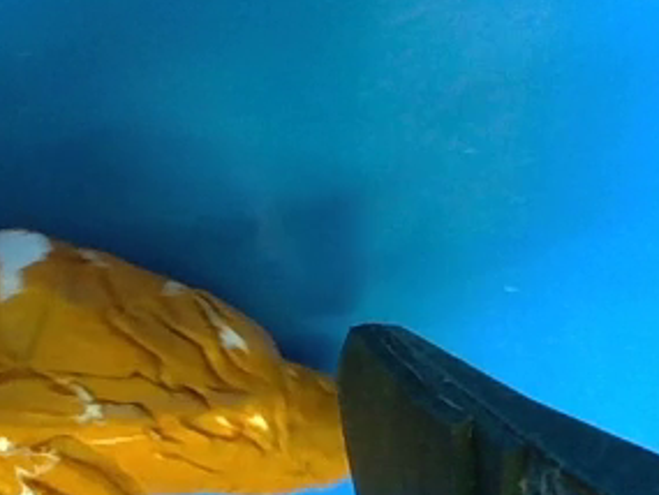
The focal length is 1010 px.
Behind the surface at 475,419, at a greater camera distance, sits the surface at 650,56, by 3.5 centimetres.
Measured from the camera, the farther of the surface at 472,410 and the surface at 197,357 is the surface at 197,357.
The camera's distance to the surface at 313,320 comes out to 16.5 centimetres.
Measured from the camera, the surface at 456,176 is 15.0 centimetres away.
